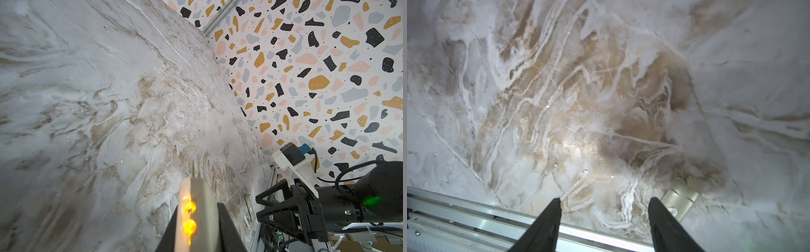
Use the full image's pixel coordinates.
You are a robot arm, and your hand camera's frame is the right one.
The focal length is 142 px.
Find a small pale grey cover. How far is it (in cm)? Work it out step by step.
Position in the image: (680, 199)
Edges: (667, 190), (690, 207)
Apparent span = √((690 − 667)² + (207 − 190)²) = 29 px
Actual span ≈ 2.4 cm
Depth = focal length × actual span ÷ apparent span = 142 × 2.4 ÷ 29 = 11.8 cm
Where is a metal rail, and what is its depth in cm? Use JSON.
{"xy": [472, 217], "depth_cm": 20.7}
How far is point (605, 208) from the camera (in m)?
0.148
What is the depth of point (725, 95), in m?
0.104
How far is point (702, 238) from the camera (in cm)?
12.9
